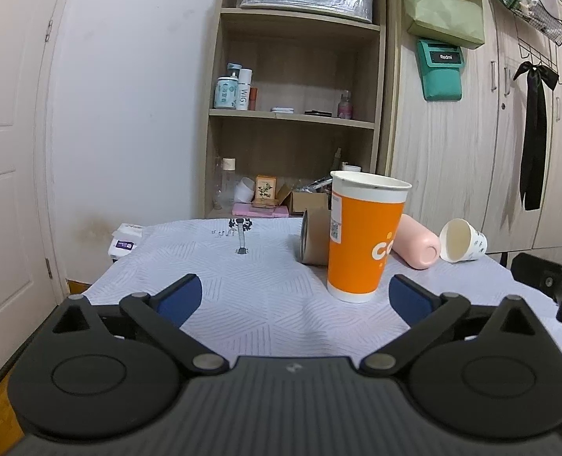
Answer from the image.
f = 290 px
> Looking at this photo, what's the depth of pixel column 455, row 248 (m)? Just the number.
0.433
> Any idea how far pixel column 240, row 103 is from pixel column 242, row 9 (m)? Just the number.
0.282
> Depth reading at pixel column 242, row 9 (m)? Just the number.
0.644
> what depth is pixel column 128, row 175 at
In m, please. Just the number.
1.125
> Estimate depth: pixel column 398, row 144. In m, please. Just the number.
0.724
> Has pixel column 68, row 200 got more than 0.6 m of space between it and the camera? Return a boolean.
True
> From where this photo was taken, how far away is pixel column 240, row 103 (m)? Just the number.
0.771
